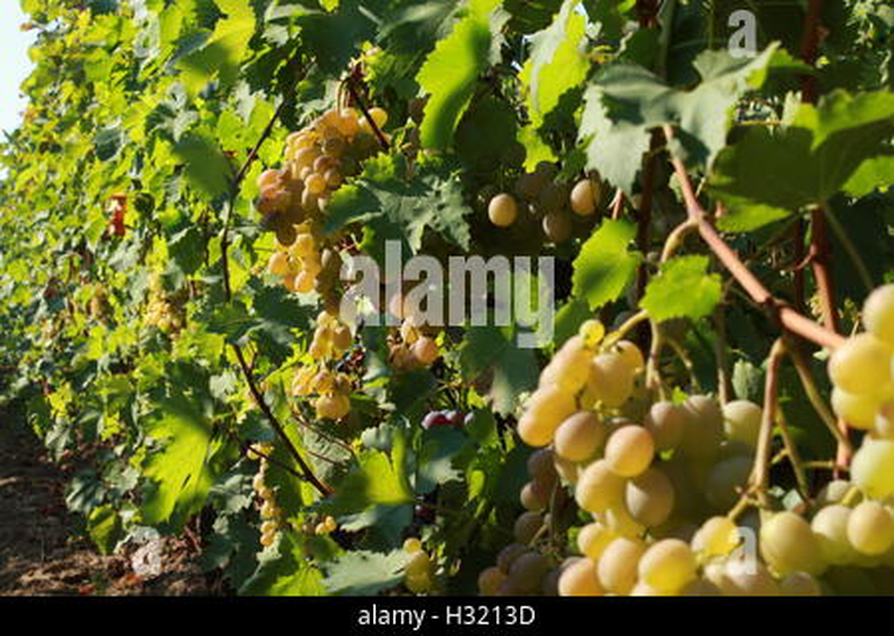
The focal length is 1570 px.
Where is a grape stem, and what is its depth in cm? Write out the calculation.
Position in the image: (744, 271)
Opposite edges: (664, 128), (831, 348)
Size in the image = √((831 - 664)² + (348 - 128)²) = 276 px
Actual size ≈ 9.5 cm
Distance = focal length × actual size / size in the image = 1570 × 9.5 / 276 = 54.0 cm
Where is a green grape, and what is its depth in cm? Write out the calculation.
Position in the image: (742, 579)
Opposite edges: (706, 571), (777, 585)
Size in the image = √((777 - 706)² + (585 - 571)²) = 72 px
Actual size ≈ 2.3 cm
Distance = focal length × actual size / size in the image = 1570 × 2.3 / 72 = 50.2 cm
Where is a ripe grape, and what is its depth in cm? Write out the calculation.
Position in the image: (668, 565)
Opposite edges: (640, 577), (694, 553)
Size in the image = √((694 - 640)² + (577 - 553)²) = 59 px
Actual size ≈ 1.9 cm
Distance = focal length × actual size / size in the image = 1570 × 1.9 / 59 = 50.6 cm
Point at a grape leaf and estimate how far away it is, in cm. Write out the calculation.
Position in the image: (662, 106)
Opposite edges: (583, 142), (765, 74)
Size in the image = √((765 - 583)² + (142 - 74)²) = 194 px
Actual size ≈ 7.4 cm
Distance = focal length × actual size / size in the image = 1570 × 7.4 / 194 = 59.9 cm
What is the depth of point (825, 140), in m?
0.566
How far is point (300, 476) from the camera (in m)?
1.165
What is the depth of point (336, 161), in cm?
99.5
